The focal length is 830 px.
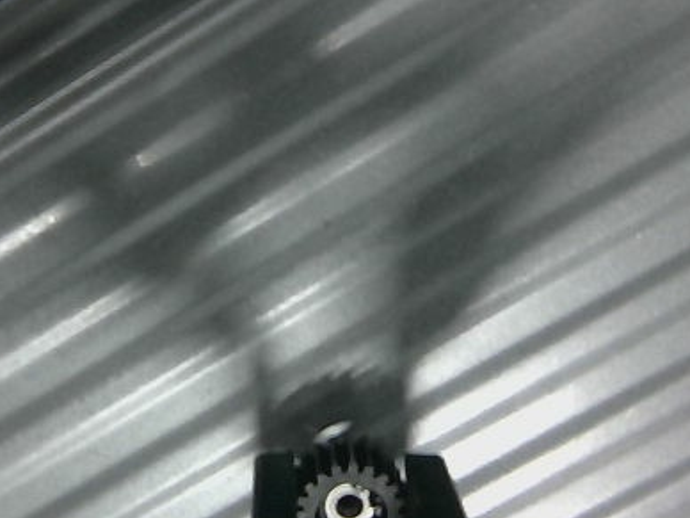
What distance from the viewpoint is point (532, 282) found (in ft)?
0.535

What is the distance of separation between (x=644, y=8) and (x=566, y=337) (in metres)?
0.063

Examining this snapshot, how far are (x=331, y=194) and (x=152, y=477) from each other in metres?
0.068

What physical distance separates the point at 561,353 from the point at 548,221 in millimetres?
27

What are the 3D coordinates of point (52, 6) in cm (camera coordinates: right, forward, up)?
(-5.1, 14.0, 4.4)

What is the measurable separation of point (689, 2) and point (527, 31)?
0.030 meters

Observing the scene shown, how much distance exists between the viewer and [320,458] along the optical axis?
0.539 ft

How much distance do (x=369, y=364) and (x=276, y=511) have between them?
0.038m

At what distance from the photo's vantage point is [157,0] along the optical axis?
14.2 cm

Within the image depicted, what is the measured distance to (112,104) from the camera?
14.6 centimetres

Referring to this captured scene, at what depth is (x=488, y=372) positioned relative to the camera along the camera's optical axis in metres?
0.167

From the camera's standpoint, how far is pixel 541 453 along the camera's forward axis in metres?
0.173

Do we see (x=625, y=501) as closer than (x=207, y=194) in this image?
No

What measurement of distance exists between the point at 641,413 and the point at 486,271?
44 millimetres

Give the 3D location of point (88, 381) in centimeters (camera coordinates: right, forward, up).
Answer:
(-5.0, 16.1, -2.4)

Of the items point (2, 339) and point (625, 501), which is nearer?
point (2, 339)

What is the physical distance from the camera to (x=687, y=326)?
0.168 m

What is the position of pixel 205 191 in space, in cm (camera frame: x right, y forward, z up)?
(-2.6, 15.2, 1.3)

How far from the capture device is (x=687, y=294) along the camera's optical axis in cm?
16.6

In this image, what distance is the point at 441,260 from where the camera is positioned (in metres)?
0.160
